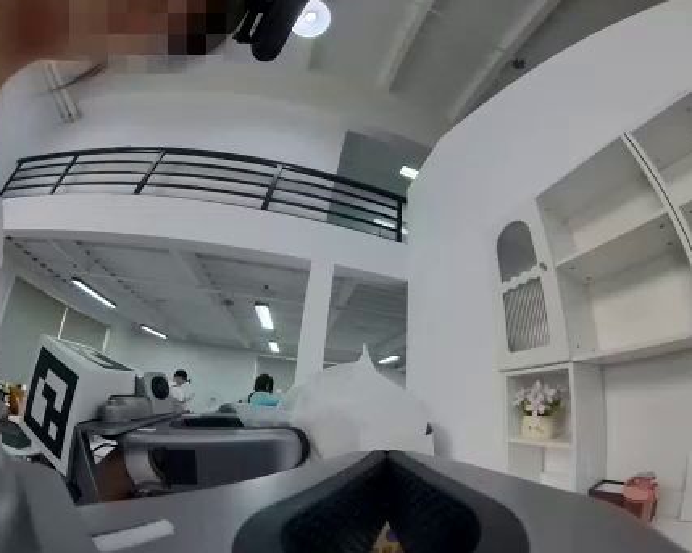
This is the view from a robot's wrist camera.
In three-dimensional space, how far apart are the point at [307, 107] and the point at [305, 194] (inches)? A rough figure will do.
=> Around 71 in
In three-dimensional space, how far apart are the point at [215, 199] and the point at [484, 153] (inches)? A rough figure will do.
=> Around 107 in
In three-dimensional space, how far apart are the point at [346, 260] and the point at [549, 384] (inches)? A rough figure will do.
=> Around 77 in
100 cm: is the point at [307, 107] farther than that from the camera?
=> Yes
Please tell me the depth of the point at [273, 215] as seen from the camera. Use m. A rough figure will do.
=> Around 2.46 m
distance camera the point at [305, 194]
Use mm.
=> Around 2866 mm
